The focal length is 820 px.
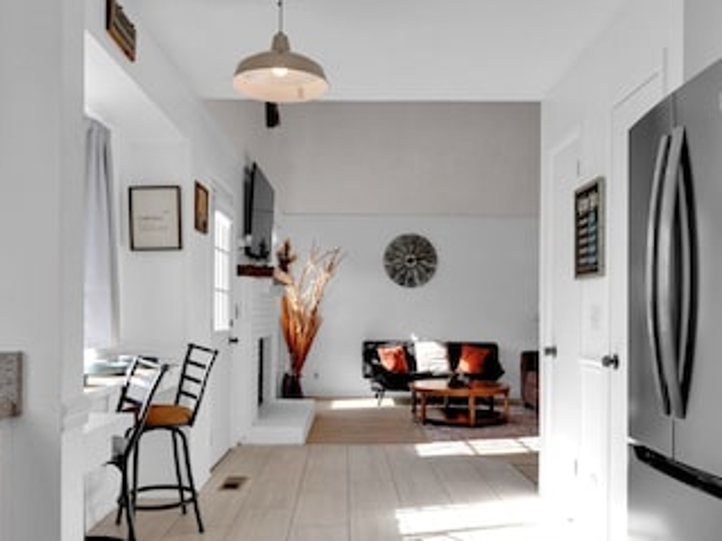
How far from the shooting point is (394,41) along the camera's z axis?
13.7ft

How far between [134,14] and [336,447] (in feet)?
12.9

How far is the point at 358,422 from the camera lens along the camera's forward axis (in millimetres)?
8253

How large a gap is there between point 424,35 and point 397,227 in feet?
22.4

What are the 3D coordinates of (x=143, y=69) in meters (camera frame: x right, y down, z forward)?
(-1.00, -0.92, 3.90)

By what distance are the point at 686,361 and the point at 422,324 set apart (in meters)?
8.65

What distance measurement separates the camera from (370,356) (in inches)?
413

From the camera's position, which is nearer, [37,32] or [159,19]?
[37,32]

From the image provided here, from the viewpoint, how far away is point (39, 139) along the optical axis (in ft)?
5.60

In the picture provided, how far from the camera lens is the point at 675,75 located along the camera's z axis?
301 centimetres

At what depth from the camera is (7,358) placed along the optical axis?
1.66 meters

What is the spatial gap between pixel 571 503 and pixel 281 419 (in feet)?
12.1

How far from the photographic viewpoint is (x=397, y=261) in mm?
10781

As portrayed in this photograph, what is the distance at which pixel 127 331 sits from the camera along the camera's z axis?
4742 millimetres

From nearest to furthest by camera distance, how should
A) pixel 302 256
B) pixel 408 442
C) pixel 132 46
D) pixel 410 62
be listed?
pixel 132 46
pixel 410 62
pixel 408 442
pixel 302 256

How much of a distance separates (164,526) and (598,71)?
3079mm

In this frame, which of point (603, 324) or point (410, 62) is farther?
point (410, 62)

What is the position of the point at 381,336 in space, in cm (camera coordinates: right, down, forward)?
(27, 87, 1074)

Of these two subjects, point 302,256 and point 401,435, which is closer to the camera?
point 401,435

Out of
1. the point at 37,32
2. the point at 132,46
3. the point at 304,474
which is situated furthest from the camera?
the point at 304,474

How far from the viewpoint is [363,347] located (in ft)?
35.0

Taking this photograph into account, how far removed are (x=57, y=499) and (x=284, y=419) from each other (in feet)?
19.0

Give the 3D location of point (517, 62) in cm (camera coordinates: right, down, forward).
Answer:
(84, -110, 447)
